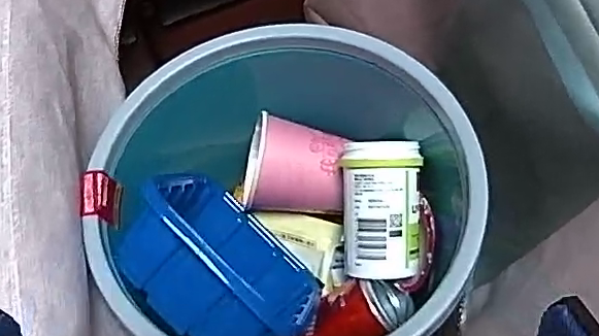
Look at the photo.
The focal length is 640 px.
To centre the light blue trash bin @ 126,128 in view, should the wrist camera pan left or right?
left
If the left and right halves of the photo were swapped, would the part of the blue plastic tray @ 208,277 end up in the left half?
no
